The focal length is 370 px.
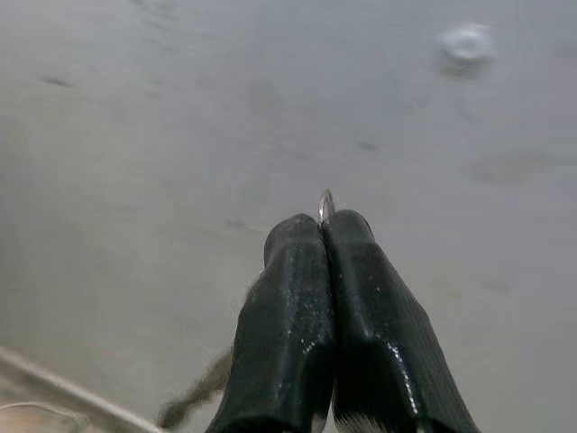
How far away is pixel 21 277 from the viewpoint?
958 millimetres

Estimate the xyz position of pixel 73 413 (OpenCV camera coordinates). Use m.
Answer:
(-0.595, 0.554, 1.006)

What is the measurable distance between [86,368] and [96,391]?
7.1 cm

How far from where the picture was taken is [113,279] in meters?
0.859

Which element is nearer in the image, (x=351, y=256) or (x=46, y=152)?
(x=351, y=256)

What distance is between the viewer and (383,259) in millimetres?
71

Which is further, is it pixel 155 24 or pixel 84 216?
pixel 84 216

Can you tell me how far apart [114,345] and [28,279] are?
305mm

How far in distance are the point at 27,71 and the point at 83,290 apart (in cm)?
55.4

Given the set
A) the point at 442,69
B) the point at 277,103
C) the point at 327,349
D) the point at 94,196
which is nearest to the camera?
the point at 327,349

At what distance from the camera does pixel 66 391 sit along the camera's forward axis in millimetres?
1002

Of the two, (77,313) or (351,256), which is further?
(77,313)

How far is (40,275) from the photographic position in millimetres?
928

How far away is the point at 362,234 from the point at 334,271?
0.54 inches

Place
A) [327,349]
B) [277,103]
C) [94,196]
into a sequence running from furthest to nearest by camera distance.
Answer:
[94,196], [277,103], [327,349]

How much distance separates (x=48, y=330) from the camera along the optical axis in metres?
0.968

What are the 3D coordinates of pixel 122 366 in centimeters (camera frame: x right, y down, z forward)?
(-40.8, 37.6, 89.2)

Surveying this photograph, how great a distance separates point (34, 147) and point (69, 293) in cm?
37.5

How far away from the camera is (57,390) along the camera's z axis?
3.331 ft

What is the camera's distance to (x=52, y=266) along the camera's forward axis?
2.981 feet

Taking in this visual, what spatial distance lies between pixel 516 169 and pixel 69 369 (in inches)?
44.30

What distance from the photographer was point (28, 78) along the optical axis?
2.925ft

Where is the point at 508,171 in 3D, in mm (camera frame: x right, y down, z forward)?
(285, -54, 468)
